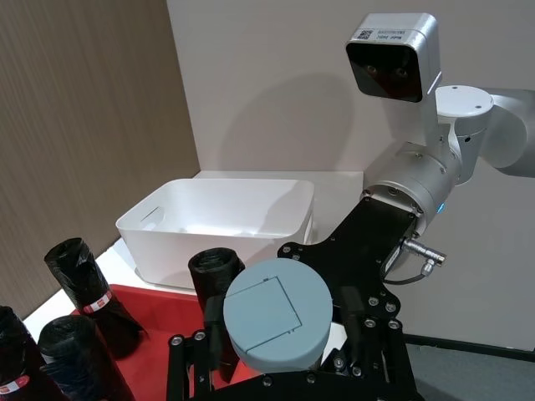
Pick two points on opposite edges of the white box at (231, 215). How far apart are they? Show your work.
True size ≈ 32.5 cm
Endpoints: (131, 253), (312, 185)
Size in the image = √((312 - 131)² + (253 - 185)²) = 193 px
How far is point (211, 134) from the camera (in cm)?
96.2
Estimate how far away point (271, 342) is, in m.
0.145
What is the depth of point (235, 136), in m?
0.947
